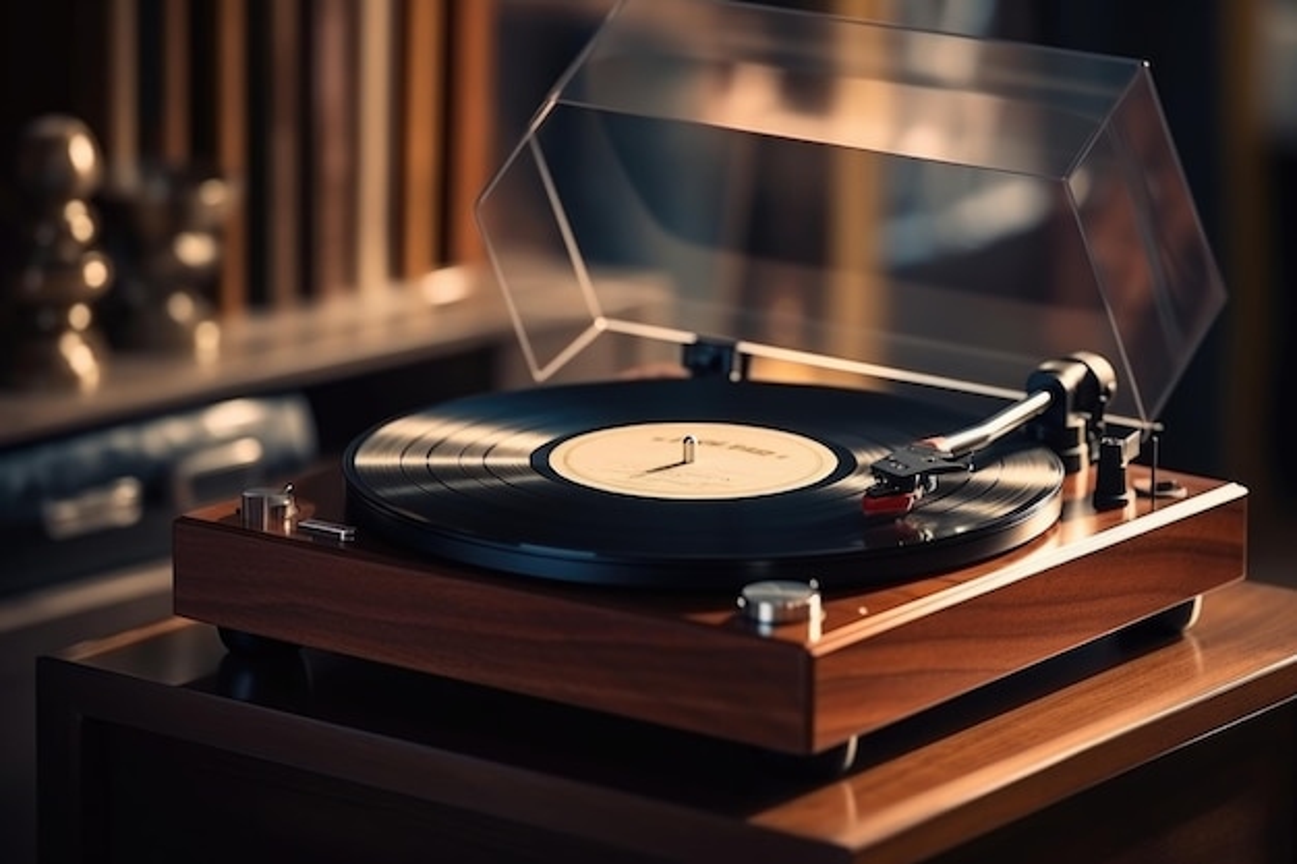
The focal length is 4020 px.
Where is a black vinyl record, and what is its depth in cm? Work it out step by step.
Position in the image: (686, 485)
Opposite edges: (344, 473), (1059, 498)
Apparent size = sqrt((1059 - 344)**2 + (498 - 473)**2) = 715 px
True size ~ 28.8 cm
Depth = focal length * true size / apparent size = 4020 * 28.8 / 715 = 161.9 cm
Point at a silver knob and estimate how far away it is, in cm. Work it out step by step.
Position in the image: (780, 601)
Opposite edges: (738, 601), (819, 601)
Apparent size = 819 - 738 = 81 px
True size ~ 3.0 cm
Depth = focal length * true size / apparent size = 4020 * 3.0 / 81 = 148.9 cm
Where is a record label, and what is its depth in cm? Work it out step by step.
Position in the image: (693, 461)
Opposite edges: (550, 458), (838, 463)
Apparent size = sqrt((838 - 550)**2 + (463 - 458)**2) = 288 px
True size ~ 12.0 cm
Depth = focal length * true size / apparent size = 4020 * 12.0 / 288 = 167.5 cm
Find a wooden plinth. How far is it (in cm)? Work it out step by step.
Position in the image: (705, 637)
Opposite edges: (183, 612), (1244, 570)
Apparent size = sqrt((1244 - 183)**2 + (612 - 570)**2) = 1062 px
True size ~ 40.6 cm
Depth = focal length * true size / apparent size = 4020 * 40.6 / 1062 = 153.7 cm
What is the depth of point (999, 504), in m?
1.59
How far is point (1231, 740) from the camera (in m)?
1.66
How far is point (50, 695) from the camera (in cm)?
166.3
